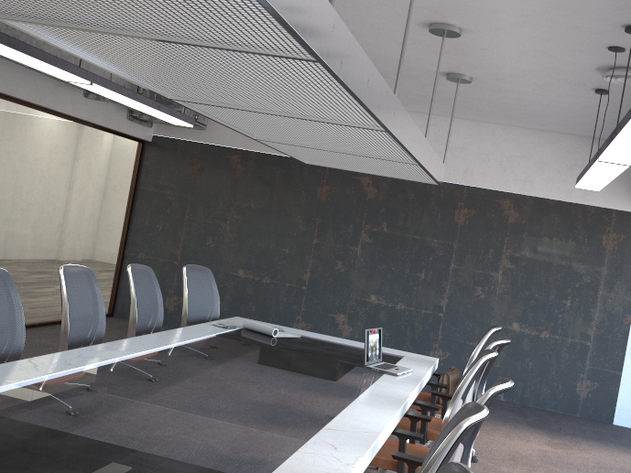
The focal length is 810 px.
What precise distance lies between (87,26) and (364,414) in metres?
2.44

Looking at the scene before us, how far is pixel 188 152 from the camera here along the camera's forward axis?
36.0 ft

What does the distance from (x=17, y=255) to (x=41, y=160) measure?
106 centimetres

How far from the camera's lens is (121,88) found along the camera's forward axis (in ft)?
21.6

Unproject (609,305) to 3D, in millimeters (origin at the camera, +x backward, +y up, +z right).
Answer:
(-9647, -825, 3529)

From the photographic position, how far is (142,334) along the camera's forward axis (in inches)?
248

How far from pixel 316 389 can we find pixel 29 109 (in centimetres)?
528

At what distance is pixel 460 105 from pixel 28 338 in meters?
5.37

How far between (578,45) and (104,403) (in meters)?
4.19

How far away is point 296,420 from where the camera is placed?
401cm

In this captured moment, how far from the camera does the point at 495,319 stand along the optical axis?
9953 mm

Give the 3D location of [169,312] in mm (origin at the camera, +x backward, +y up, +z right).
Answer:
(-10977, -1019, -1950)

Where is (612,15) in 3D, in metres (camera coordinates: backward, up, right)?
(-5.06, 1.40, 1.87)

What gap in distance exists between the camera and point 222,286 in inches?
426

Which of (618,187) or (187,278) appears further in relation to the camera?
(618,187)

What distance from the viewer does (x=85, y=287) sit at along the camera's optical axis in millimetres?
5471

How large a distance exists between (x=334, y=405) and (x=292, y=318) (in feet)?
20.0

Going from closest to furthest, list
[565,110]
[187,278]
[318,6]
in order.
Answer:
[318,6], [187,278], [565,110]

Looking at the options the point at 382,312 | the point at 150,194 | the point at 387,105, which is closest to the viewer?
the point at 387,105

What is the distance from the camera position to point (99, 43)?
3504mm

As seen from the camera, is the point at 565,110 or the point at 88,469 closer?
the point at 88,469

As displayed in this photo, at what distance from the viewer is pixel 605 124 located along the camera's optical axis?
28.7 feet
